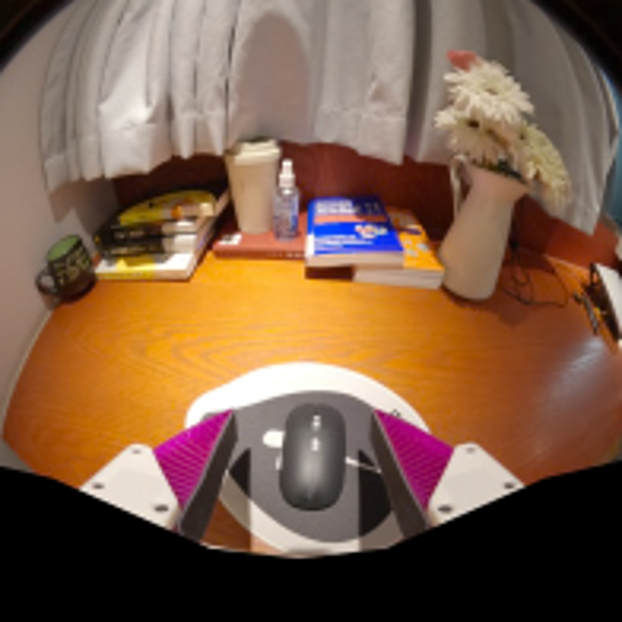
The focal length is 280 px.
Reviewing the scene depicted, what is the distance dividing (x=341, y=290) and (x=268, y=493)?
29.7 cm

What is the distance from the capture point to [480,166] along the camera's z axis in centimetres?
29.0

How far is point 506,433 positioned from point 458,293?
0.244 meters

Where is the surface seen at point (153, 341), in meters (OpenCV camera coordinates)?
(-0.210, 0.041, 0.329)

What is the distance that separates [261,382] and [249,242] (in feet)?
0.838

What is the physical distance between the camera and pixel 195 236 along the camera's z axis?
0.410 metres

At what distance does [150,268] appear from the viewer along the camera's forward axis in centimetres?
40.2

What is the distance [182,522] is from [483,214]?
1.516 feet

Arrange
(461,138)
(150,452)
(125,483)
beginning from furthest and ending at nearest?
1. (461,138)
2. (150,452)
3. (125,483)

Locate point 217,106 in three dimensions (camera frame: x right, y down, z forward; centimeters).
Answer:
(-12.0, -27.0, 27.5)

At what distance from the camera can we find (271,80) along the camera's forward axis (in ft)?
0.974

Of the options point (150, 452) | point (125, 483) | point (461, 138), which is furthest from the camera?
point (461, 138)

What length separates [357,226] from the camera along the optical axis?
44.7 cm

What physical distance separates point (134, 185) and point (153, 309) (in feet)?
1.190

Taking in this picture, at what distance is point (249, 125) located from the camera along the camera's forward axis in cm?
34.4

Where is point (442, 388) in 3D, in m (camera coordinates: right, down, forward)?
(0.160, 0.094, 0.300)

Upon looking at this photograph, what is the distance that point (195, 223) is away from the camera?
1.337 feet

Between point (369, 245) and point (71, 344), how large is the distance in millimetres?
495

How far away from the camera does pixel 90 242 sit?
451 mm

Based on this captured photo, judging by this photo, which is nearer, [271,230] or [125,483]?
[125,483]

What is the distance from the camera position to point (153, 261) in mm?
411

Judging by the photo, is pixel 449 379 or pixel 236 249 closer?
pixel 449 379

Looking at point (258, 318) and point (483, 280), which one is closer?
point (258, 318)
